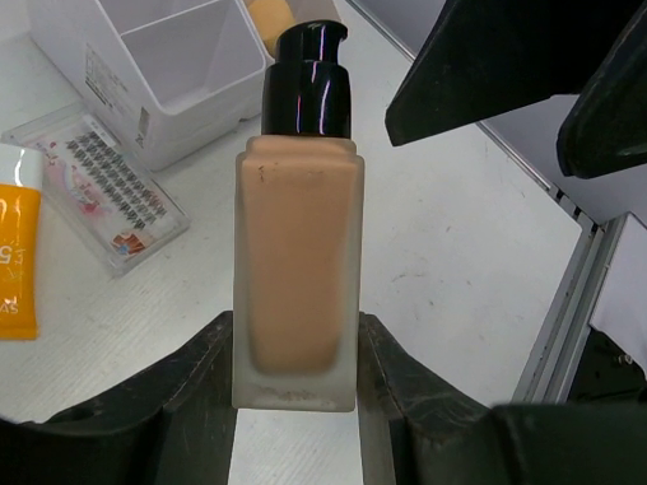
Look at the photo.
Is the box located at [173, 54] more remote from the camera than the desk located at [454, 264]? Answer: no
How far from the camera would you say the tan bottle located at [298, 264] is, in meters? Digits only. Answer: 0.122
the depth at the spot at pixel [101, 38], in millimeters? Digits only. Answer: 303
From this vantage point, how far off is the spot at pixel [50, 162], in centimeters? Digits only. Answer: 33.7
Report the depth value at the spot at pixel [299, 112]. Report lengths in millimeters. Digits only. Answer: 124
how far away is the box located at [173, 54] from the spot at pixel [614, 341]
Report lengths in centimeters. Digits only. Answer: 48.3
